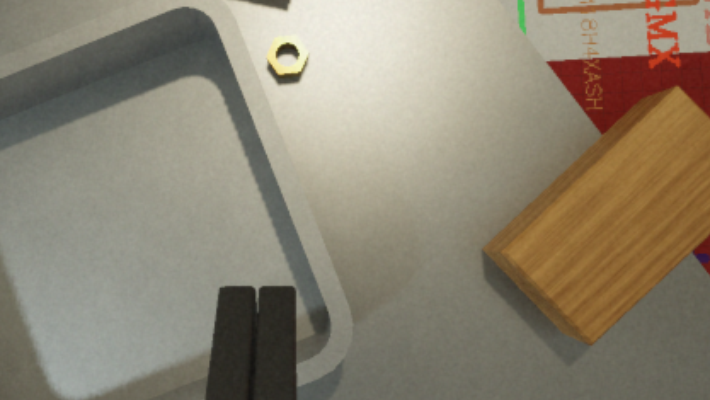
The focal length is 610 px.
Query: Does the block near [625, 213] fall at a range of less than 60 centimetres from the camera? (Y/N)
Result: Y
Query: What's the camera depth reading for point [550, 288]? (Unit: cm) Leave out the unit.
Result: 24.5
Query: Measure how far the tray near [70, 244] and the nut near [285, 45] are from each other. (Unit: cm) Leave out the unit.
Result: 12.8
Query: Tell me how far into the scene the tray near [70, 244] sits, measured from the camera. (Unit: cm) Leave out the unit.
Result: 25.7
Query: Camera-to-nut near [285, 45] range? (Unit: cm) Leave out the unit.
Result: 26.4
Query: Find the real distance, not the image one, between point [162, 148] and the block near [625, 213]. (Unit: cm) Leave out the unit.
Result: 19.0
